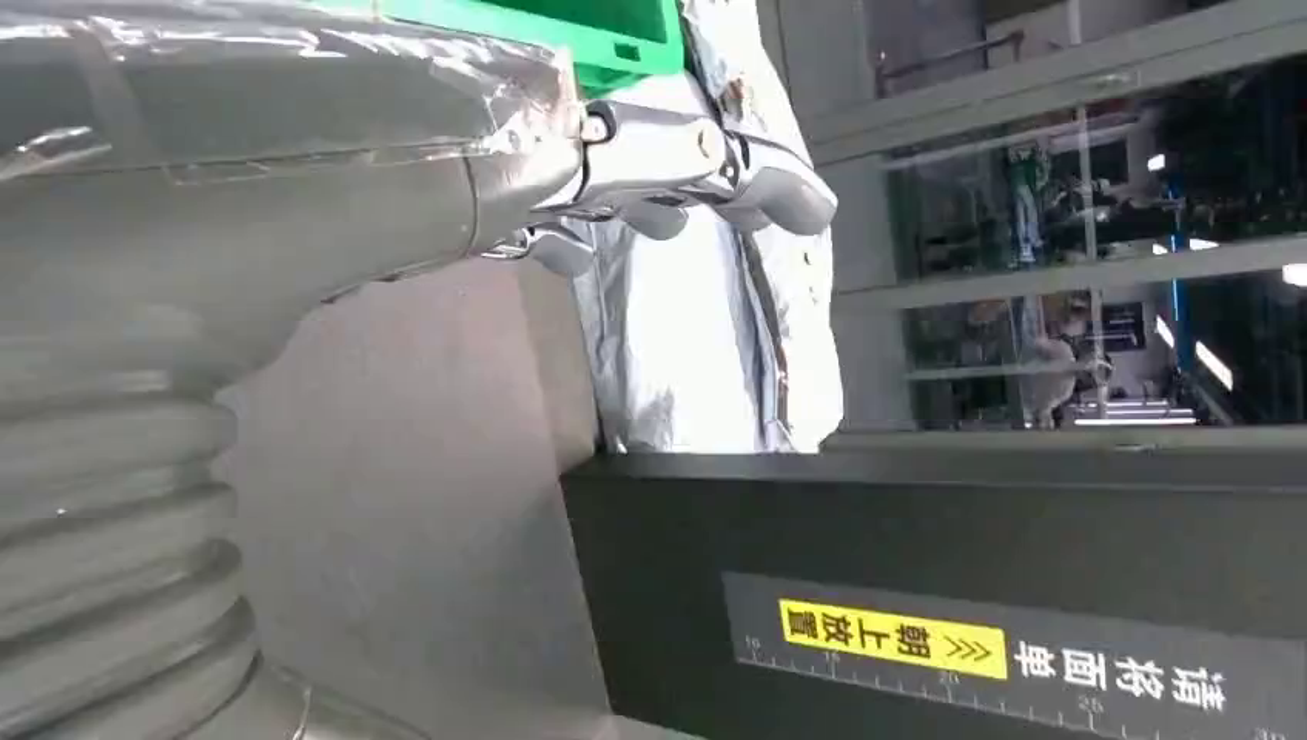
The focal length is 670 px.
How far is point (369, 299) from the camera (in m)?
0.265
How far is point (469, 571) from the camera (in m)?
0.292
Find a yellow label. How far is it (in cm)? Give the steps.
Position in the image: (900, 639)
Edges: (780, 617), (1005, 655)
Span in pixels = √((1005 − 780)² + (655 − 617)²) = 228 px
Actual span ≈ 8.6 cm
Distance = focal length × actual span ÷ span in pixels = 670 × 8.6 ÷ 228 = 25.3 cm
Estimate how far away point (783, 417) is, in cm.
45.8
